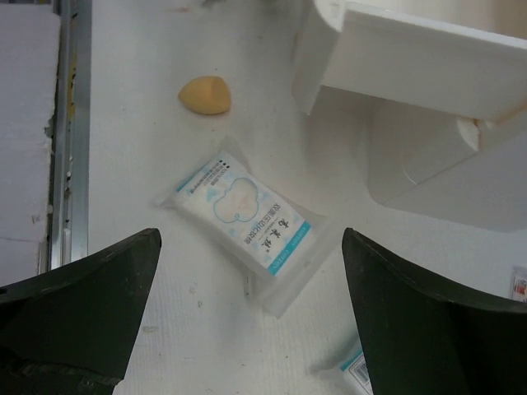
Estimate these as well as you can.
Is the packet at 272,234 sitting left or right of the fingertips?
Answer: Right, no doubt.
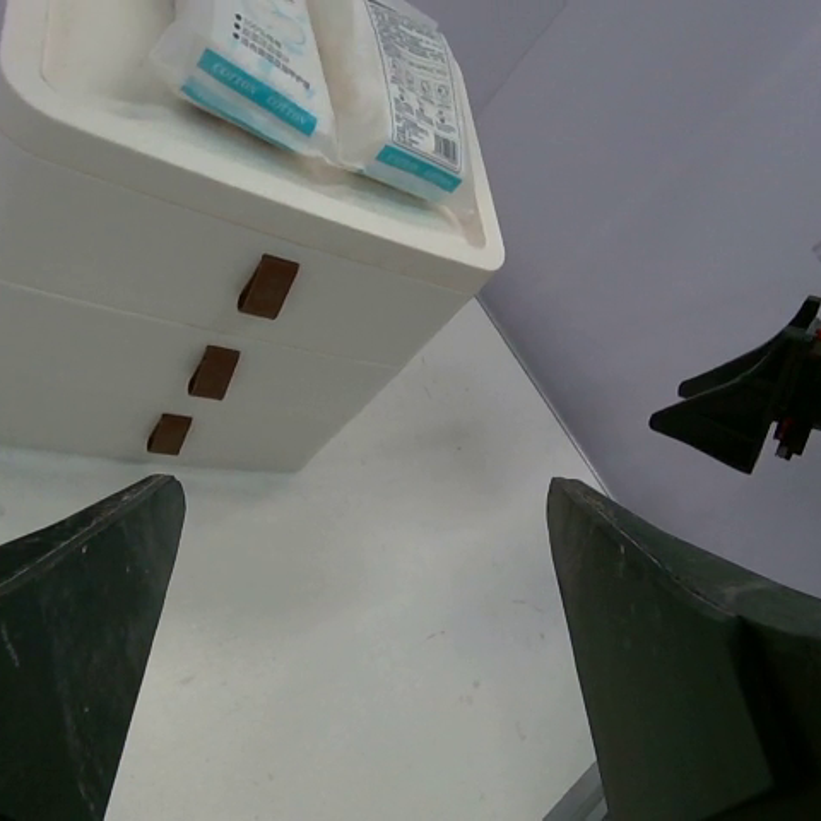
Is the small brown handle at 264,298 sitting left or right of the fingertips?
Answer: Left, no doubt.
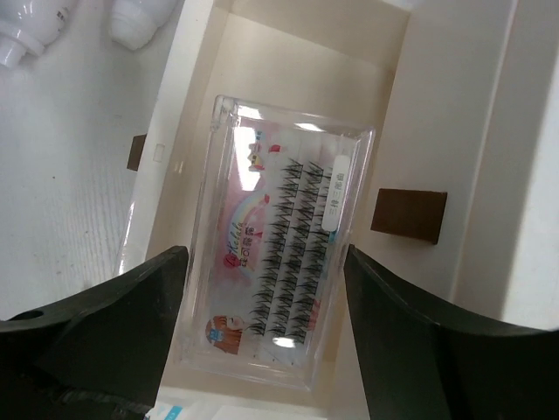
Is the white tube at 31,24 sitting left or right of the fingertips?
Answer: Left, no doubt.
